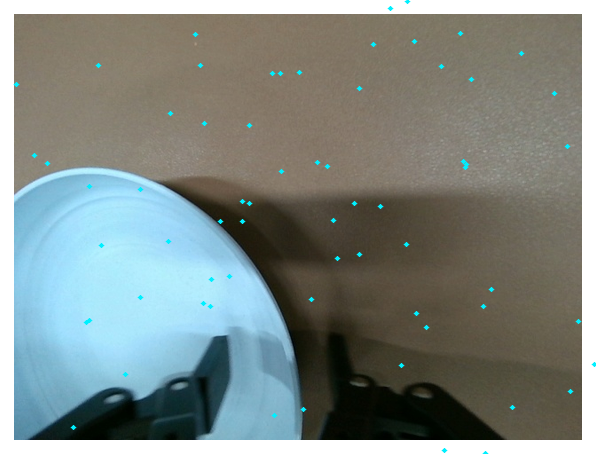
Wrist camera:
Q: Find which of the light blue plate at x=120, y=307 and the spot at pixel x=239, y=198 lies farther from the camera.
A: the light blue plate at x=120, y=307
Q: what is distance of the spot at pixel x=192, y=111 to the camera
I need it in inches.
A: 6.6in
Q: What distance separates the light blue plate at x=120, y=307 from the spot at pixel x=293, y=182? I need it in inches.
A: 5.0in
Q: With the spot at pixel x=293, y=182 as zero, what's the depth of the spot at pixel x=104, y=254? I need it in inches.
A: 1.6in
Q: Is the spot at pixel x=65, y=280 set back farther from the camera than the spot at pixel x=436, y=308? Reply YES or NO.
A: YES
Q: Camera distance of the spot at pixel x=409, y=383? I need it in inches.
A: 5.7in
